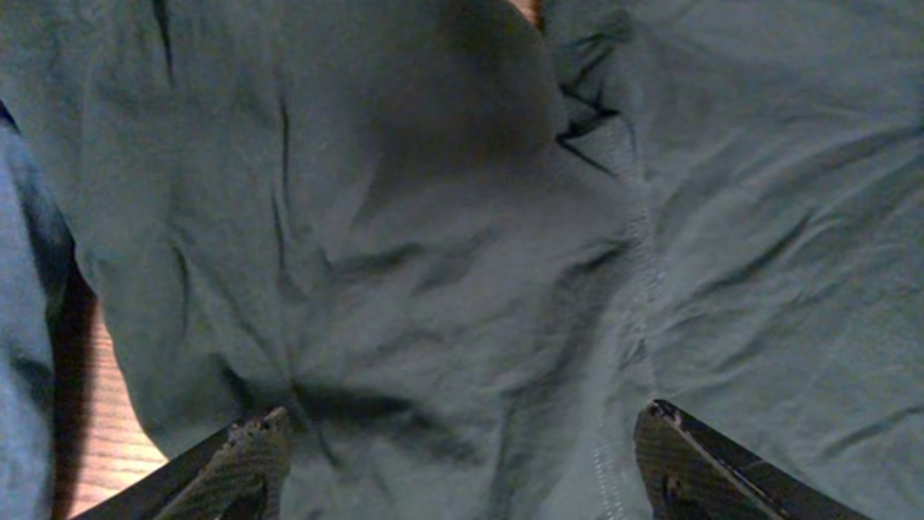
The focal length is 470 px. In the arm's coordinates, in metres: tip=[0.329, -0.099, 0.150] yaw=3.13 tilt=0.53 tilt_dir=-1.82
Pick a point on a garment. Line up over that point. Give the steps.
Garment: pixel (454, 231)
Where the gripper would land: (423, 341)
Error right in the image ≈ 0.015 m
Error up in the image ≈ 0.059 m
Image right, in the arm's axes = (cos(yaw), sin(yaw)) = (cos(3.13), sin(3.13)) = (-1.000, 0.012)
Image up, in the arm's axes = (-sin(yaw), cos(yaw)) = (-0.012, -1.000)
Move = error right * image right + error up * image up = 0.015 * (-1.000, 0.012) + 0.059 * (-0.012, -1.000) = (-0.016, -0.059) m
New position = tip + move = (0.329, -0.099) + (-0.016, -0.059) = (0.313, -0.158) m
Distance to move = sqrt((-0.016)^2 + (-0.059)^2) = 0.061 m
Lined up to begin with (within 0.02 m)? 0.061 >= 0.02, so no
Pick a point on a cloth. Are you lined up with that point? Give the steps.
Cloth: pixel (33, 233)
Where the gripper would land: (423, 341)
Error right in the image ≈ -0.164 m
Error up in the image ≈ 0.049 m
Image right, in the arm's axes = (cos(yaw), sin(yaw)) = (cos(3.13), sin(3.13)) = (-1.000, 0.012)
Image up, in the arm's axes = (-sin(yaw), cos(yaw)) = (-0.012, -1.000)
Move = error right * image right + error up * image up = -0.164 * (-1.000, 0.012) + 0.049 * (-0.012, -1.000) = (0.163, -0.051) m
New position = tip + move = (0.329, -0.099) + (0.163, -0.051) = (0.492, -0.150) m
Distance to move = sqrt(0.163^2 + (-0.051)^2) = 0.171 m
Lined up (within 0.02 m)? 0.171 >= 0.02, so no
